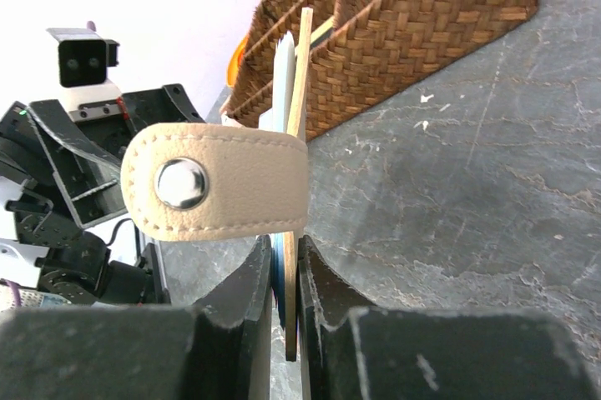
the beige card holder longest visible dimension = 4 centimeters
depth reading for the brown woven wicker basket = 25 centimeters
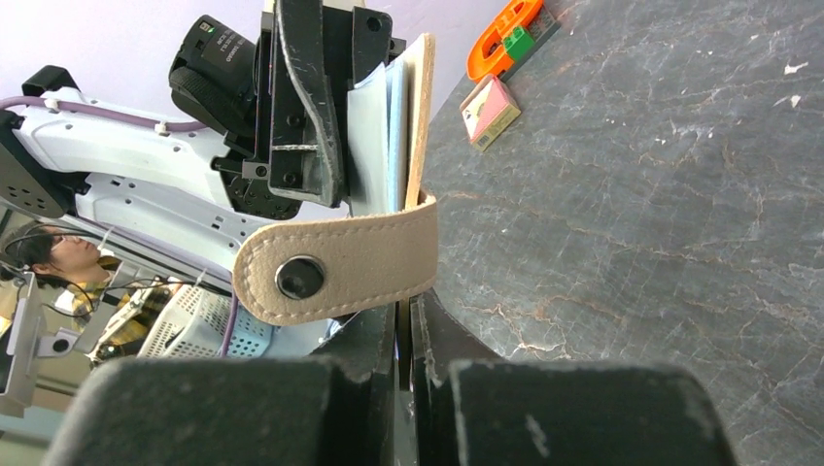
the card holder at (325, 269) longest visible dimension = 5 centimeters
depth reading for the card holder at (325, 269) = 9 centimeters
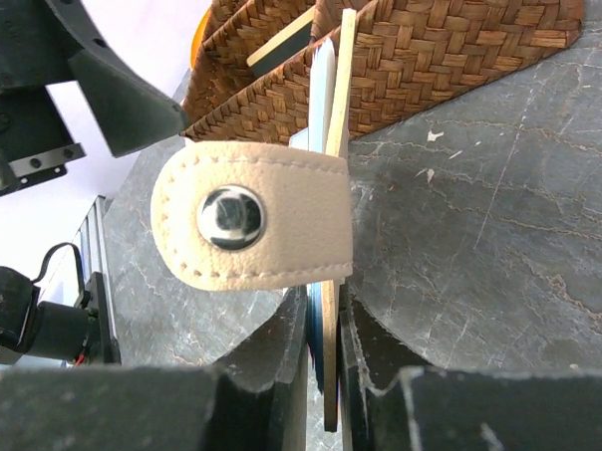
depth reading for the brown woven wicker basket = 21 centimeters
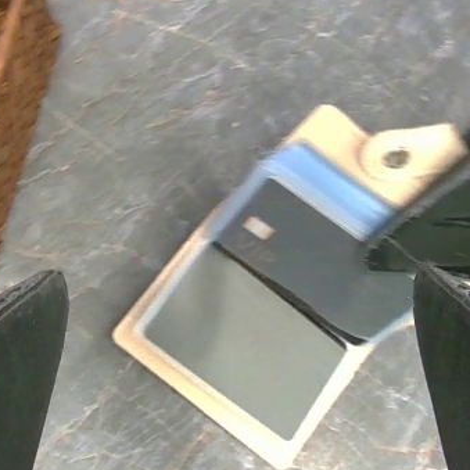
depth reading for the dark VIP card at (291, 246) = 26 centimeters
